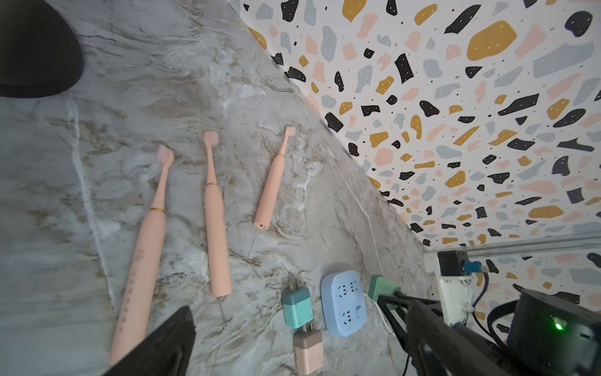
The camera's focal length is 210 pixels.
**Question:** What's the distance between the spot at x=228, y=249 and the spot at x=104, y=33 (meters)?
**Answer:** Straight line: 0.296 meters.

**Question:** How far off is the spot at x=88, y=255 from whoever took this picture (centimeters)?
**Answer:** It's roughly 20.2 centimeters from the lens.

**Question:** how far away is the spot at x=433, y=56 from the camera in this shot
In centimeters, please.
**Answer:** I'd say 41.4 centimeters.

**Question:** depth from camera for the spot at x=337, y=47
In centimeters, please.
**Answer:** Somewhere near 45.0 centimeters.

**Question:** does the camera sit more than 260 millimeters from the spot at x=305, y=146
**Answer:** Yep

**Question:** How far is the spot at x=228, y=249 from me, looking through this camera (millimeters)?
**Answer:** I'd estimate 295 millimeters.

